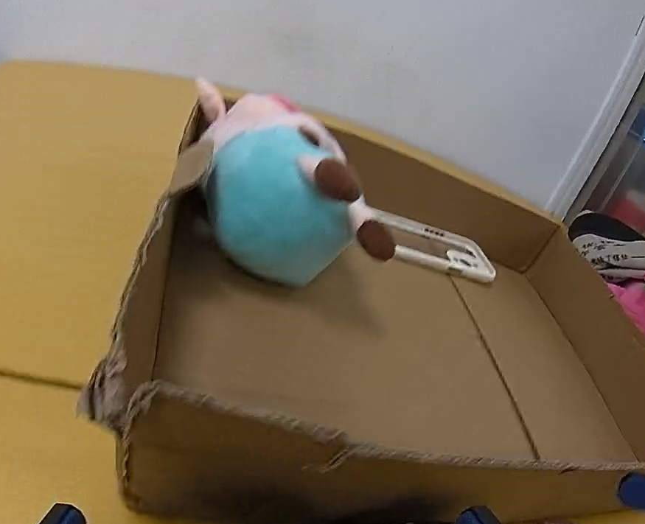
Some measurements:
Prompt: How far is point (15, 96) away from the shallow brown cardboard box located at (425, 466)? Report lengths in centimetres.
Response: 69.2

Prompt: I want to know how far the white phone case located at (440, 248) is from the camera. Report lengths in centimetres.
Response: 48.9

Prompt: How do the shallow brown cardboard box located at (425, 466) and point (3, 44) compare, which is closer to the camera?
Response: shallow brown cardboard box located at (425, 466)

Prompt: Compute the depth of point (360, 381) in camera coordinates. Report lengths in centimetres.
Response: 27.1

Prompt: Does point (15, 96) lie farther from the camera than point (138, 41)? Return a boolean.
Response: false

Prompt: From the camera, how far is point (31, 182)? Report lengths in centimetres.
Response: 34.2

Prompt: Tell me the distance between the camera and point (480, 313). Report lengths in centimetres.
Response: 41.6

